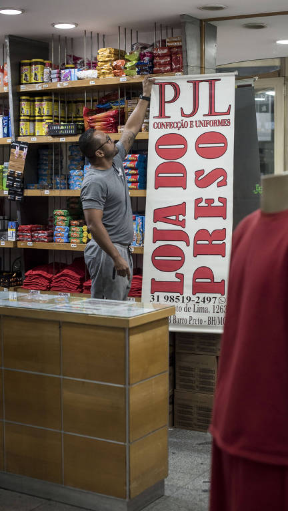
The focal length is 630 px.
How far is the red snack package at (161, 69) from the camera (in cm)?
485.2
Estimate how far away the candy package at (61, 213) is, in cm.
543.0
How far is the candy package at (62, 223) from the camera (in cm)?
542.2
